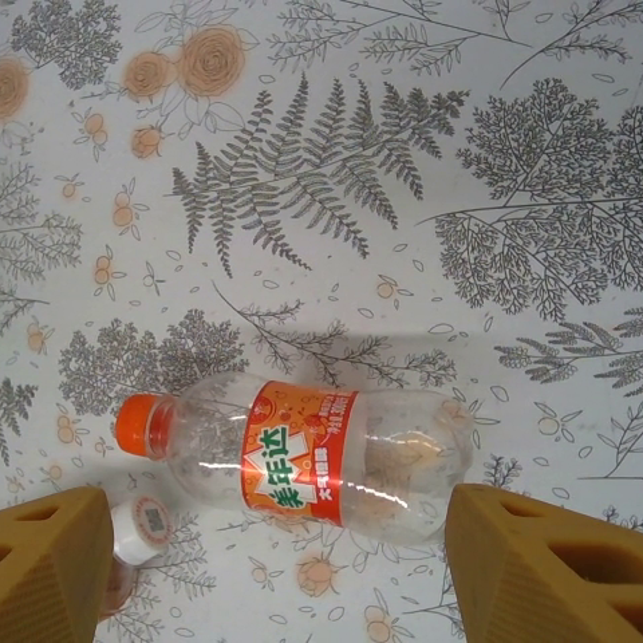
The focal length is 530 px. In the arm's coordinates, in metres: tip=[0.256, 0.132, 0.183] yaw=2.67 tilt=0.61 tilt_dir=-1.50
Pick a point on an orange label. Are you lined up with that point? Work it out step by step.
Orange label: at (302, 449)
Spot straight below the gripper: (393, 413)
Offset right in the picture ≈ -0.030 m
Offset up in the picture ≈ -0.010 m
Picture right, in the arm's axes = (cos(yaw), sin(yaw)) = (cos(2.67), sin(2.67)) = (-0.891, 0.454)
Picture up, in the arm's axes = (-sin(yaw), cos(yaw)) = (-0.454, -0.891)
Move = offset right × picture right + offset up × picture up = -0.030 × (-0.891, 0.454) + (-0.010) × (-0.454, -0.891) = (0.031, -0.005) m
New position = tip + move = (0.256, 0.132) + (0.031, -0.005) = (0.287, 0.127) m
Length of the move = √(0.031² + (-0.005)²) = 0.031 m
Lined up (within 0.02 m)? 0.031 ≥ 0.02, so no
